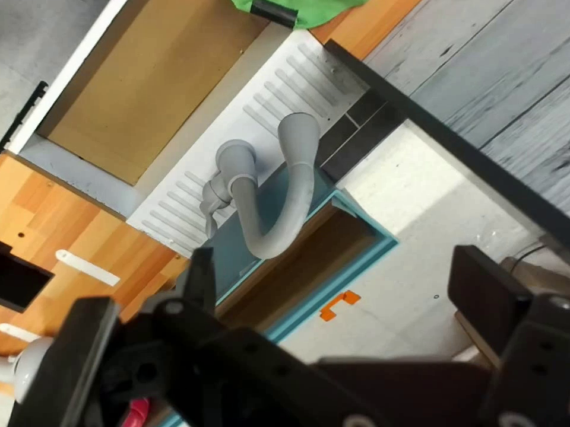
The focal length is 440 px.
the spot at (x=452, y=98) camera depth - 0.352 m
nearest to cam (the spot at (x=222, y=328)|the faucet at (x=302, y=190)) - the spot at (x=222, y=328)
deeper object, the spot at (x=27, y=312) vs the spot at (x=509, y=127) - the spot at (x=27, y=312)
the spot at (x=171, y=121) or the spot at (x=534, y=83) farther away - the spot at (x=171, y=121)
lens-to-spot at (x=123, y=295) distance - 0.631 m
